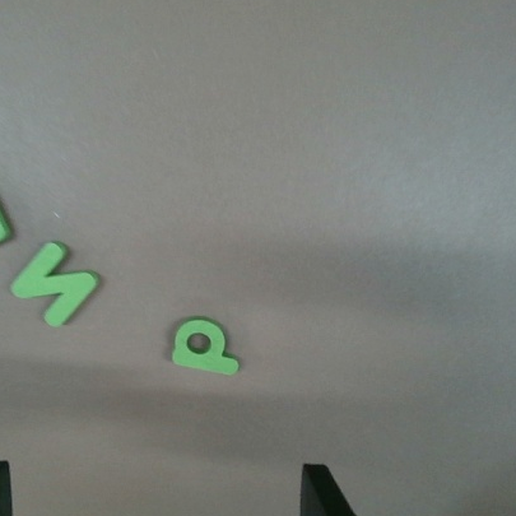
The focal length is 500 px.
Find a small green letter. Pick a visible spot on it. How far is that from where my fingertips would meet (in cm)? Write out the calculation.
Where the fingertips would meet: pixel (155, 491), depth ≈ 16.4 cm
Small green letter: pixel (212, 359), depth ≈ 24.0 cm
Forward = object depth - fingertip depth = 24.0 - 16.4 = 7.6 cm
Right of the fingertips ≈ 2.3 cm
Down from the fingertips ≈ -3.5 cm
Distance = √(forward² + right² + down²) = √(7.6² + 2.3² + (-3.5)²) = 8.7 cm
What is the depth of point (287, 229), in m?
0.23
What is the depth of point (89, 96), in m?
0.22
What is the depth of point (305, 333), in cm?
24.5
